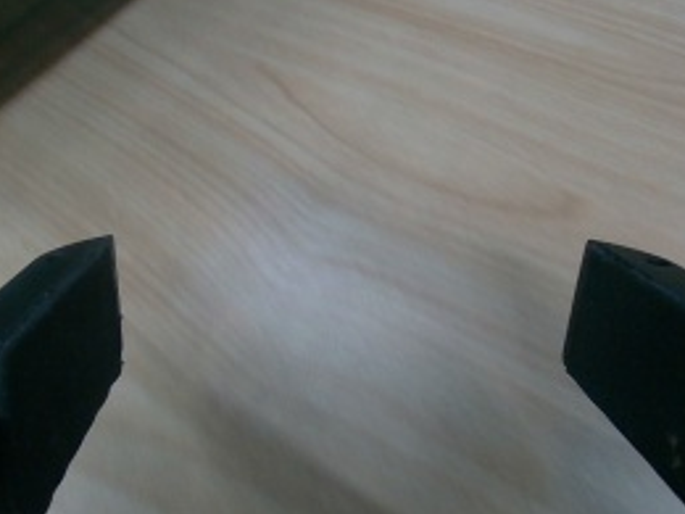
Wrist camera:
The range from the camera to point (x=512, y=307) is 0.131 m.
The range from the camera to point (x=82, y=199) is 0.145 m.
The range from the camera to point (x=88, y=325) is 0.077 m.
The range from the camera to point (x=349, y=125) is 0.159 m.
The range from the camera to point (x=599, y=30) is 0.179 m.
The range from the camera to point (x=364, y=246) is 0.139 m.
